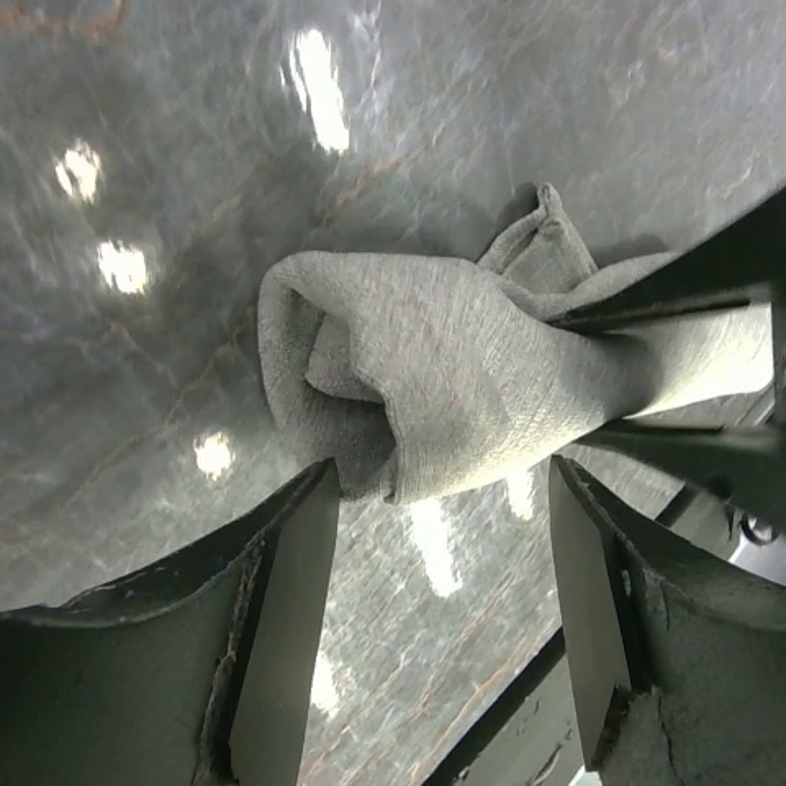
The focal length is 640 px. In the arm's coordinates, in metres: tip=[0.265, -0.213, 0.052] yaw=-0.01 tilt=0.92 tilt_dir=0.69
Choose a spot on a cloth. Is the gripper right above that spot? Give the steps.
Cloth: pixel (420, 372)
Where the gripper would land: (418, 464)
Gap right in the image ≈ 0.006 m
Gap up in the image ≈ 0.021 m
Image right, in the arm's axes = (cos(yaw), sin(yaw)) = (cos(-0.01), sin(-0.01)) = (1.000, -0.010)
Image up, in the arm's axes = (-sin(yaw), cos(yaw)) = (0.010, 1.000)
Move = gap right * image right + gap up * image up = 0.006 * (1.000, -0.010) + 0.021 * (0.010, 1.000) = (0.006, 0.021) m
New position = tip + move = (0.265, -0.213) + (0.006, 0.021) = (0.271, -0.192) m
Distance to move = sqrt(0.006^2 + 0.021^2) = 0.022 m
Lined up (within 0.02 m)? 0.022 >= 0.02, so no
